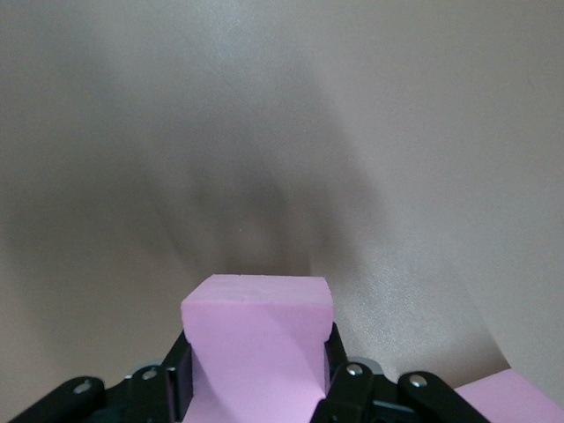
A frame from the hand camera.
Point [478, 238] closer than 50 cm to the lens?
Yes.
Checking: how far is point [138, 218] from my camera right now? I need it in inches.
Around 9.5 in.
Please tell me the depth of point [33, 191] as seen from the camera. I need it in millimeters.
Around 251 mm.
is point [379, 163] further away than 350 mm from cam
No.
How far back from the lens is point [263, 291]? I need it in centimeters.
Around 14.9 cm.
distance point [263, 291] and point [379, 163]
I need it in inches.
Around 4.8 in.
